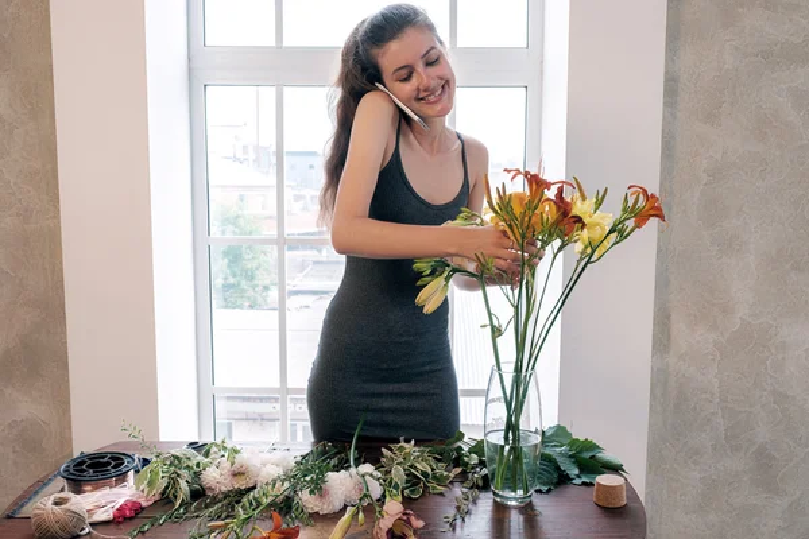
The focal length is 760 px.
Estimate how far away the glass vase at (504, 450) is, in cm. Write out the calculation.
Edge pixels: (513, 363), (513, 506)
True size ≈ 22.2 cm
Size in pixels = 506 - 363 = 143 px
Distance from the camera = focal length * true size / size in pixels = 760 * 22.2 / 143 = 118.0 cm
